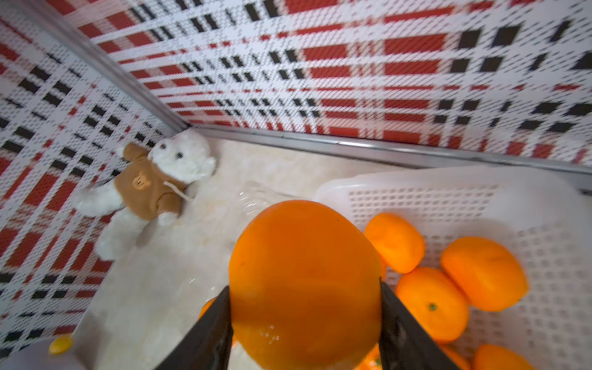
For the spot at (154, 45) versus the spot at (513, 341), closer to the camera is the spot at (513, 341).
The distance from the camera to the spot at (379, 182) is 0.272 meters.
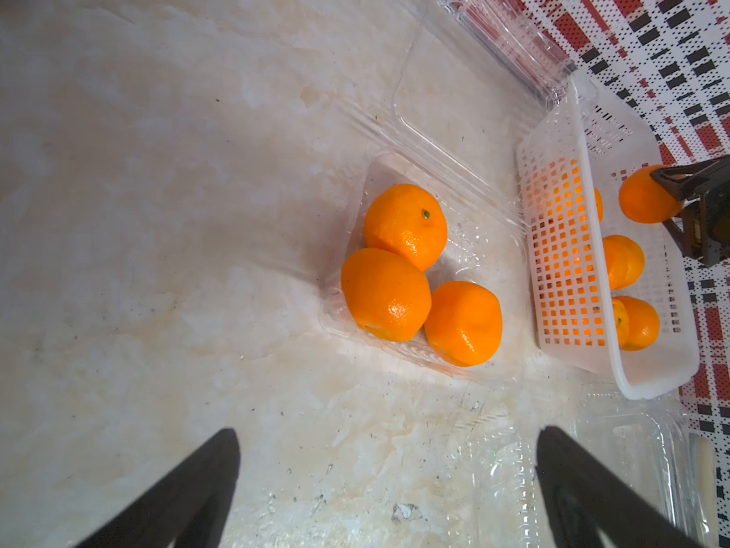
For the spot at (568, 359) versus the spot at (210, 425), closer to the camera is the spot at (210, 425).
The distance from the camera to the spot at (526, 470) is 0.340 meters.
